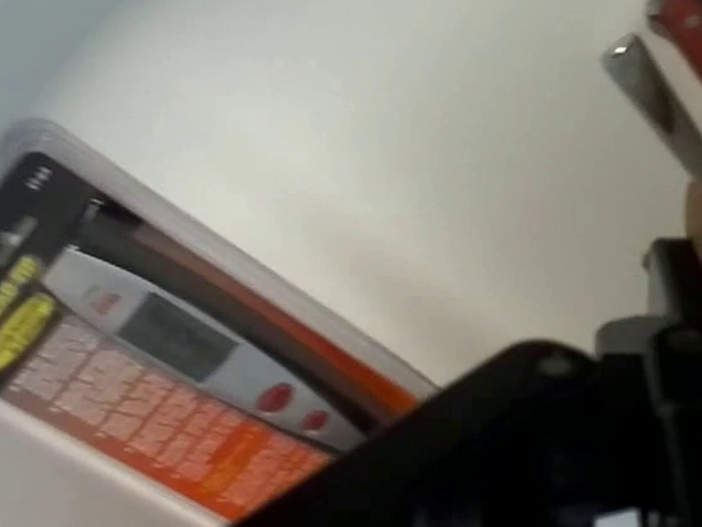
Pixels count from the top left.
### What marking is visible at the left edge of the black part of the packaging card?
A yellow oval with dark lettering

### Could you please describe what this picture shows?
A slightly blurred view shows a grey handheld device with a small display, sealed in clear plastic packaging with an orange and black card, lying on a pale surface beside dark gripper parts.

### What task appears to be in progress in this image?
A gripper appears to be positioned near a packaged item, possibly in order to pick it up.

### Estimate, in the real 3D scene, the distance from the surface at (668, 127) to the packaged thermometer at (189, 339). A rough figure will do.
233 millimetres

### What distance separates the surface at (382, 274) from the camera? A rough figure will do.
447 millimetres

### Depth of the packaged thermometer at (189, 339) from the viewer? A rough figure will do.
428 millimetres

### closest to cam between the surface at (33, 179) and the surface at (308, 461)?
The surface at (33, 179)

